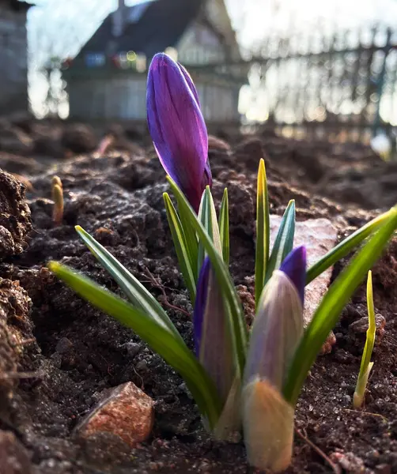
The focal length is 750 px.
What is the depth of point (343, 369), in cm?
26.4
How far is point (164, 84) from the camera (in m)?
0.238
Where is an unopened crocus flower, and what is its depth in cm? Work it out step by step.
Position in the image: (274, 365)
Endpoints: (261, 468), (294, 250)
Size in pixels = sqrt((294 - 261)^2 + (468 - 250)^2) = 220 px
Actual size ≈ 6.0 cm
Depth = focal length * actual size / size in pixels = 750 * 6.0 / 220 = 20.5 cm
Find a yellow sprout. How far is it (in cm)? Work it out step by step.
Position in the image: (367, 347)
Endpoints: (357, 408), (370, 270)
Size in pixels = sqrt((370 - 357)^2 + (408 - 270)^2) = 139 px
Actual size ≈ 4.3 cm
Depth = focal length * actual size / size in pixels = 750 * 4.3 / 139 = 23.2 cm
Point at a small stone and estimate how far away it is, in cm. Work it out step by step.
Position in the image: (122, 415)
Endpoints: (77, 426), (153, 407)
Size in pixels = sqrt((153 - 77)^2 + (426 - 407)^2) = 78 px
Actual size ≈ 2.3 cm
Depth = focal length * actual size / size in pixels = 750 * 2.3 / 78 = 22.1 cm
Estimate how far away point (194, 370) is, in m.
0.214
